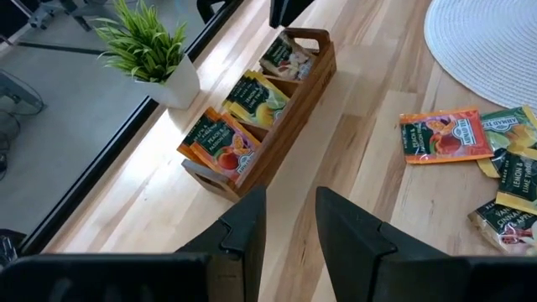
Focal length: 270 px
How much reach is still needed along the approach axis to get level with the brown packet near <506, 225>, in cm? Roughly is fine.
around 9 centimeters
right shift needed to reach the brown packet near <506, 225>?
yes
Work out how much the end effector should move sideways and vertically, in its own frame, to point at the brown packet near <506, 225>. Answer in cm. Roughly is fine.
right 19 centimeters / down 8 centimeters
